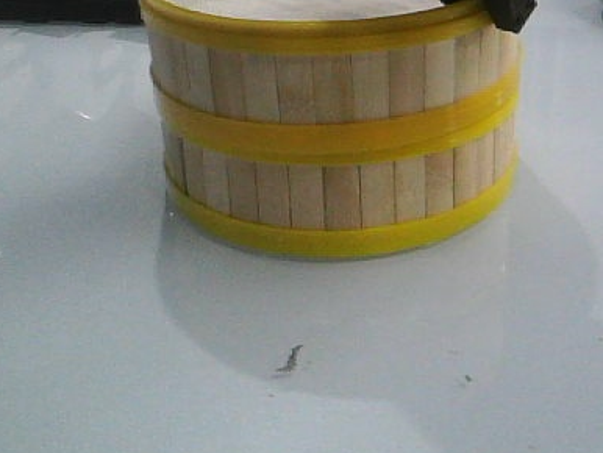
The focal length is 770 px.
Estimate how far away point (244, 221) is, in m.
0.401
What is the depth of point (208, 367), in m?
0.334
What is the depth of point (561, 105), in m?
0.590
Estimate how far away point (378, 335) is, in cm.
35.3
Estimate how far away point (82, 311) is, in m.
0.368
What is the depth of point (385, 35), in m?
0.354
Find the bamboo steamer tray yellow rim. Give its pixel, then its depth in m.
(322, 38), 0.351 m
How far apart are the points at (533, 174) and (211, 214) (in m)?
0.203
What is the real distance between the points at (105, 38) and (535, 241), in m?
0.503
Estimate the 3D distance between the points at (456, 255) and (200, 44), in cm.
17.2
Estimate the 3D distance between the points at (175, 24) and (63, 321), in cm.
15.1
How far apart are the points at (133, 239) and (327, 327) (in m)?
0.135
